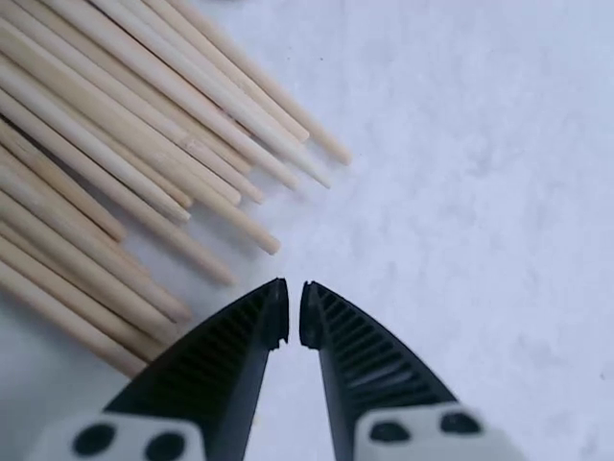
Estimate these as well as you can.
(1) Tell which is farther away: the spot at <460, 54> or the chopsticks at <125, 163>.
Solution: the spot at <460, 54>
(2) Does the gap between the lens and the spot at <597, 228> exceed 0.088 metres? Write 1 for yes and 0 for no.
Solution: 1
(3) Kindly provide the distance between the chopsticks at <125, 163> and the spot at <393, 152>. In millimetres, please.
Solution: around 97 millimetres
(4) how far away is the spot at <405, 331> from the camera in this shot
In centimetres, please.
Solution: around 16.6 centimetres
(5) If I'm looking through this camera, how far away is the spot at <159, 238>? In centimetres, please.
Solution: around 13.9 centimetres
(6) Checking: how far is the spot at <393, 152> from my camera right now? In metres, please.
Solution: around 0.170 metres
